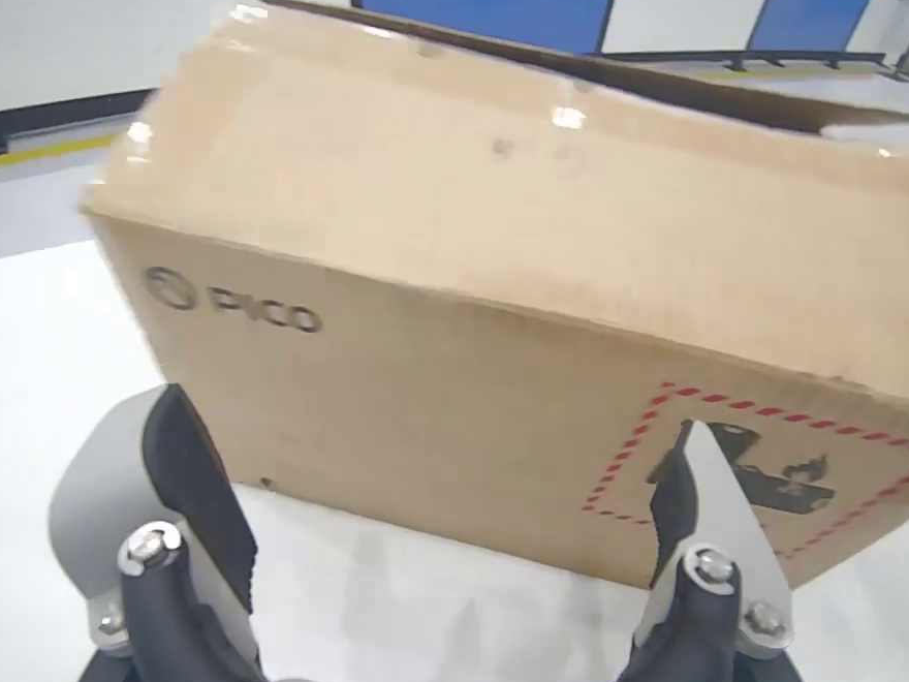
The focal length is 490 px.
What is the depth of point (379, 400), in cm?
19.0
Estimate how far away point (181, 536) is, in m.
0.08
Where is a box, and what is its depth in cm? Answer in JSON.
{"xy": [445, 283], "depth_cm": 14.6}
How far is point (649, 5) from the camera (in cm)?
260.8
